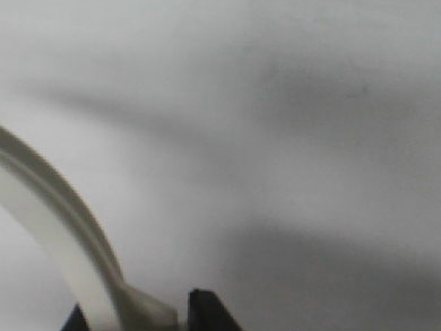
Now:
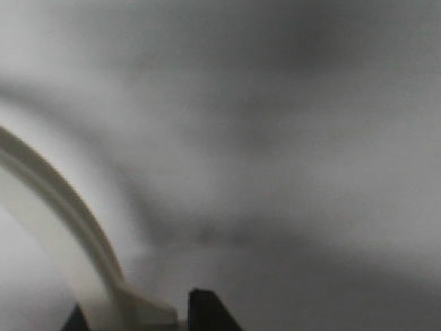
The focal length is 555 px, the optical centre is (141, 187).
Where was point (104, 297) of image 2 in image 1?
moved
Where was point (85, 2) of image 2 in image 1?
out of view
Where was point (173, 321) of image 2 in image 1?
on the gripper
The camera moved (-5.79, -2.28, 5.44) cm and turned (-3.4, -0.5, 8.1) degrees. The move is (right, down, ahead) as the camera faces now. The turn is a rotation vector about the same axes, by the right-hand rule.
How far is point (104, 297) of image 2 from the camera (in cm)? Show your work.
Match in image 1: it moved, so can't triangulate
Estimated depth ≈ 9.7 cm
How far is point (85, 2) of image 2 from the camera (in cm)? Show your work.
Match in image 1: out of view, so can't triangulate
Estimated depth ≈ 13.3 cm
